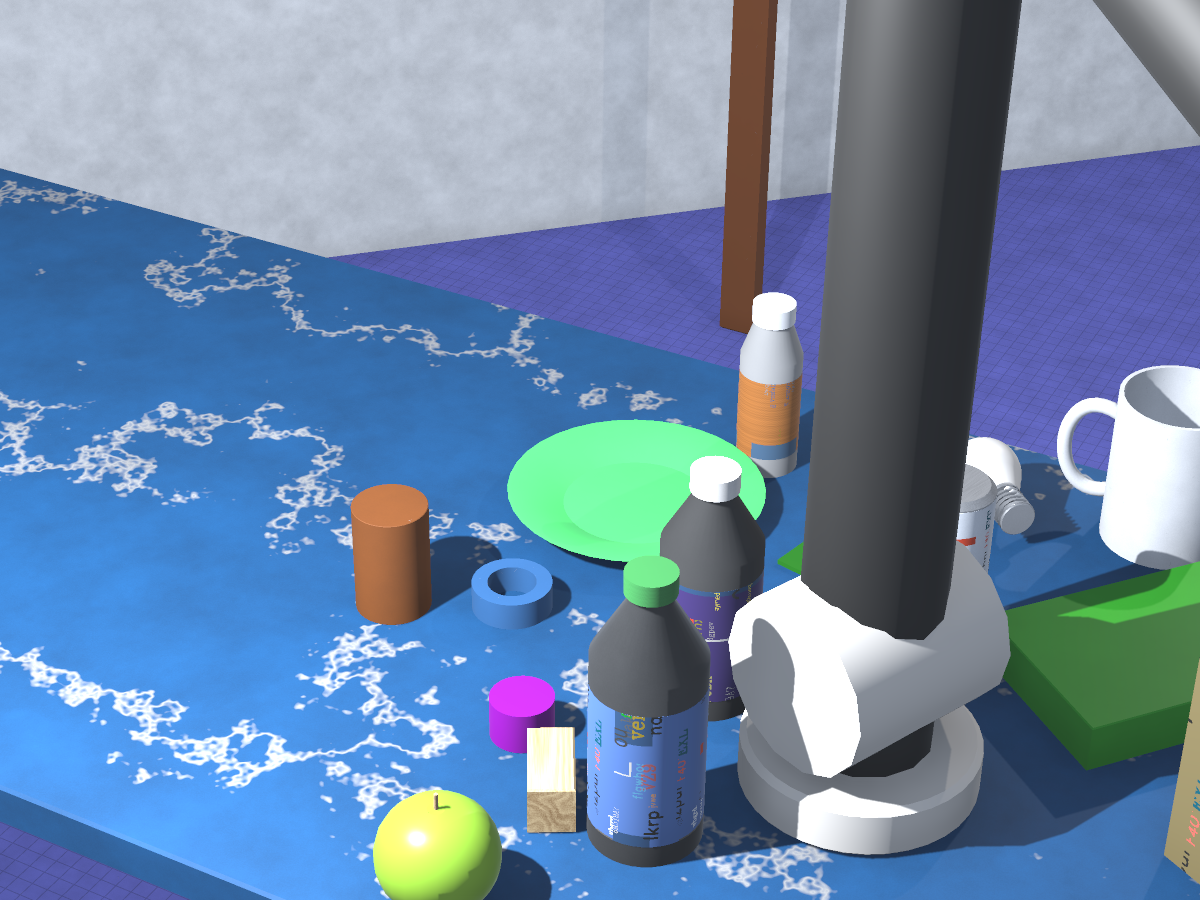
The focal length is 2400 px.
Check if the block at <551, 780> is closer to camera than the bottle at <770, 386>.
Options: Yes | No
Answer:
Yes
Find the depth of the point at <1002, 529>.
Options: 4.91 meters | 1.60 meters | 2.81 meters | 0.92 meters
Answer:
1.60 meters
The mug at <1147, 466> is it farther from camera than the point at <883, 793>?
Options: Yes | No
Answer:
Yes
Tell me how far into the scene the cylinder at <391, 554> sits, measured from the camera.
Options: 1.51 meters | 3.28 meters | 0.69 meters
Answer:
1.51 meters
